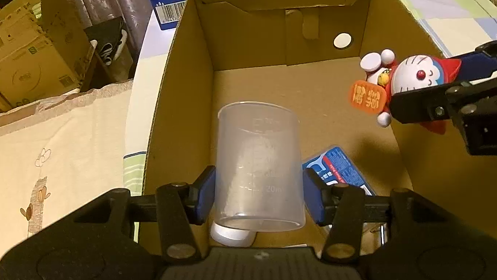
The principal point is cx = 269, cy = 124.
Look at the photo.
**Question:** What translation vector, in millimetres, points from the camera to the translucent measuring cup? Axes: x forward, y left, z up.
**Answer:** (136, 1, -31)

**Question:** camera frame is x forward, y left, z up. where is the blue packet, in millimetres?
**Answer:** (233, -71, -55)

